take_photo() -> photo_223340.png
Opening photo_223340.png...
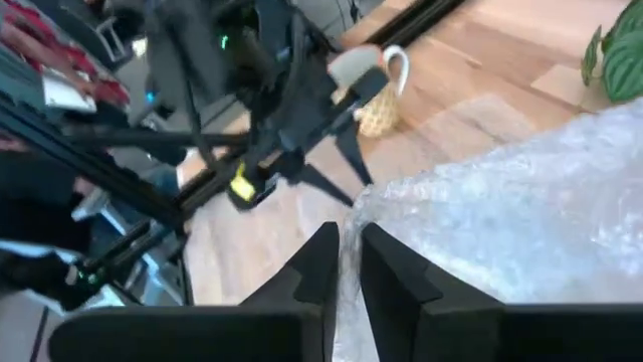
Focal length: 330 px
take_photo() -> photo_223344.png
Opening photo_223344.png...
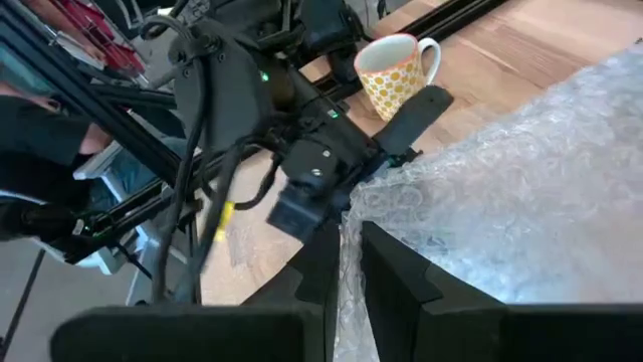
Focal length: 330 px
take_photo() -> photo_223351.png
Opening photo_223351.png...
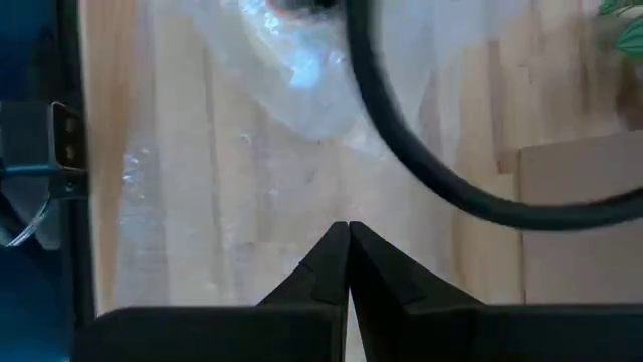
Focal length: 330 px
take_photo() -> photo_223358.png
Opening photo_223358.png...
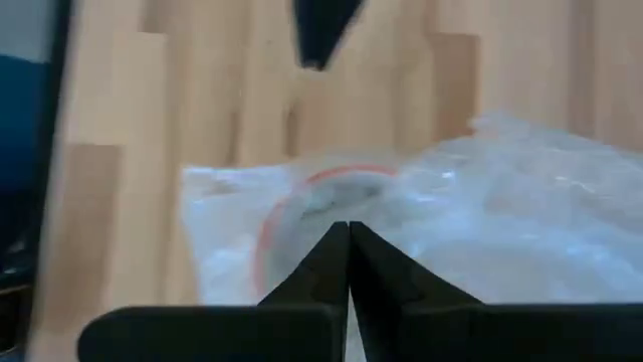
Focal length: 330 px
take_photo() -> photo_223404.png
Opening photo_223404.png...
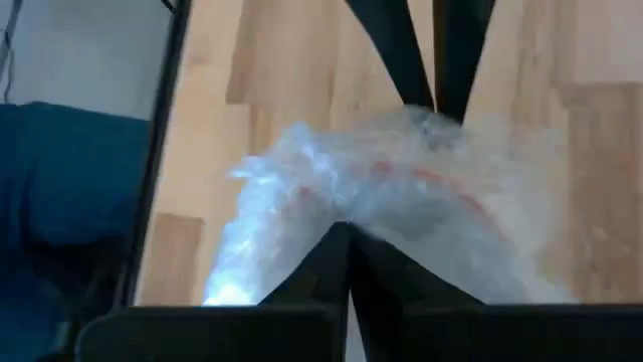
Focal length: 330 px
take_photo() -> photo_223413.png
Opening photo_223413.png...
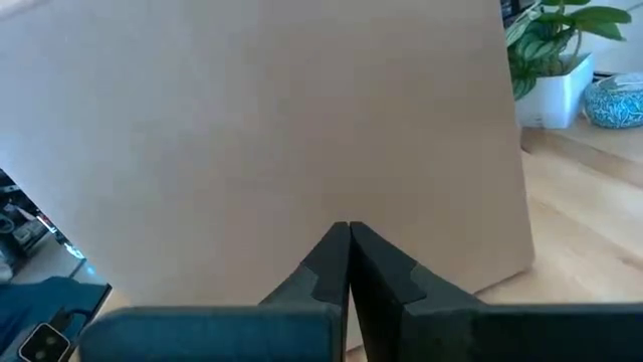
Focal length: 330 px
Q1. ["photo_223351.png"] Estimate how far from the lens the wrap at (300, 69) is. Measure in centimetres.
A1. 29.2cm

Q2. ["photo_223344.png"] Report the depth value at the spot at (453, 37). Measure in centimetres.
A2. 57.7cm

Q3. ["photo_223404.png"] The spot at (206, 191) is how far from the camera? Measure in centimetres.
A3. 25.0cm

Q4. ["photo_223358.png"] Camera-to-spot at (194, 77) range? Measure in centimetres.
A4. 25.0cm

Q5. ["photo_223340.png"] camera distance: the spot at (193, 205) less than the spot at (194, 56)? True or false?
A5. false

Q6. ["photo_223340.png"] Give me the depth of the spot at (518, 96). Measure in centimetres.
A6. 40.9cm

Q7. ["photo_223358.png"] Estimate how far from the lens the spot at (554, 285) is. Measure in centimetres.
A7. 23.4cm

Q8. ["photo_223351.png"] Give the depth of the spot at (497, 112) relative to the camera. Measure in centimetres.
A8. 35.3cm

